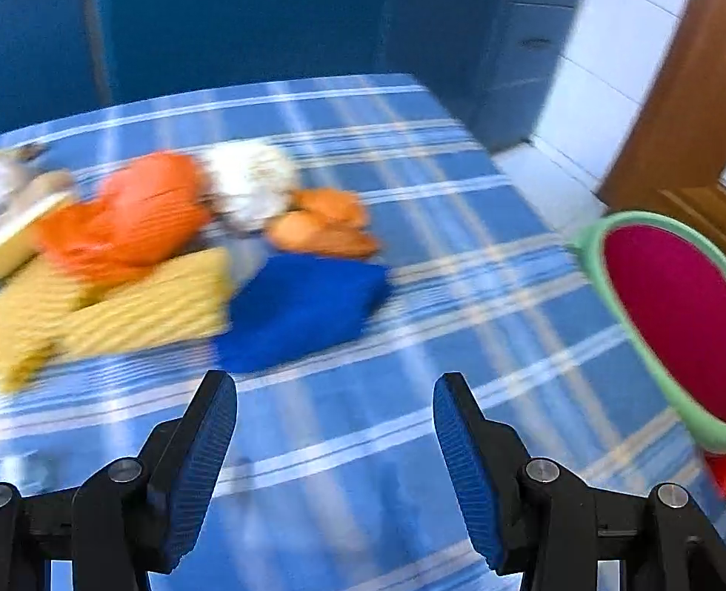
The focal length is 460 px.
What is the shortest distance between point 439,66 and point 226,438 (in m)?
0.923

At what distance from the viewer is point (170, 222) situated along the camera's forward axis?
0.223 metres

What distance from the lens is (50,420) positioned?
0.593ft

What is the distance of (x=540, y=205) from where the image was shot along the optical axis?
123.1 centimetres

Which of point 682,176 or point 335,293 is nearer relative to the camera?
point 335,293

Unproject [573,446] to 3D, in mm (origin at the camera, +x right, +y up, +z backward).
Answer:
(113, -81, -217)

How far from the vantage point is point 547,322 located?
0.871ft

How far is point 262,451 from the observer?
0.195 meters

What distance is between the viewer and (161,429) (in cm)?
9.0

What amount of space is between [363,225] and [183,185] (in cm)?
11.5

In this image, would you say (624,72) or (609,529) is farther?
(624,72)

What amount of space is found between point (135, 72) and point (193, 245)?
1.240 feet

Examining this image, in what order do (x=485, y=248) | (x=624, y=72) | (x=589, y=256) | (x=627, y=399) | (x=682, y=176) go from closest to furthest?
1. (x=627, y=399)
2. (x=485, y=248)
3. (x=589, y=256)
4. (x=682, y=176)
5. (x=624, y=72)

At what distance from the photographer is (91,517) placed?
60mm

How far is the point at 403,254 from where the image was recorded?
280 mm

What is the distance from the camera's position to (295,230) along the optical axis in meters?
0.248

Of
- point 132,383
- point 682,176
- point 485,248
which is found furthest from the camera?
point 682,176

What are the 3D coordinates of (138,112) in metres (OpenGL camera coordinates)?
(-0.193, 0.156, -0.338)

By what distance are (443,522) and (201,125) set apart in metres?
0.327

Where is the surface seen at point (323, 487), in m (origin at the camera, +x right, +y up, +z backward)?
(-0.017, -0.085, -0.189)

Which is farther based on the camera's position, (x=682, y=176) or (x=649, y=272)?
(x=682, y=176)

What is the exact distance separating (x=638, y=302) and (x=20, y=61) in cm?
76.0

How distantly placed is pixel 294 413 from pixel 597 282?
24.0 cm
